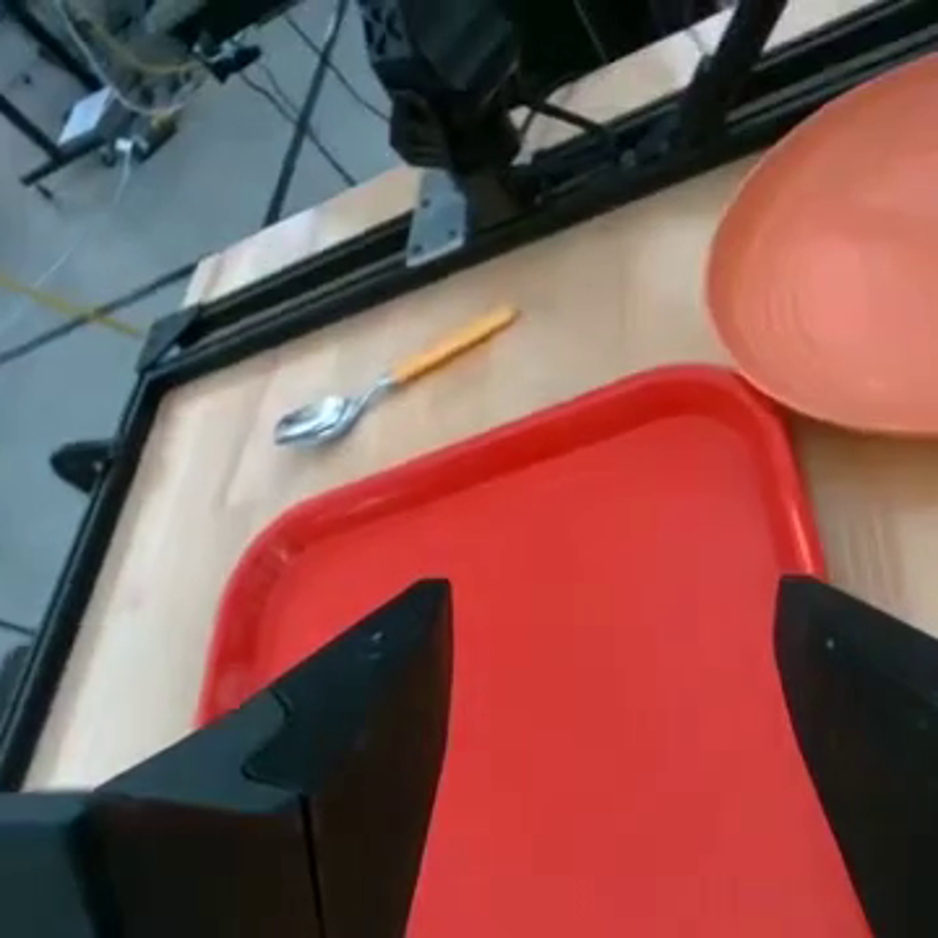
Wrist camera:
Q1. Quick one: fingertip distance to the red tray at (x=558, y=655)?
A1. About 31.0cm

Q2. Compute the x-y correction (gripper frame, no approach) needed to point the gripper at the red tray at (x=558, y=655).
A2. Left: 0.2cm, down: 16.7cm

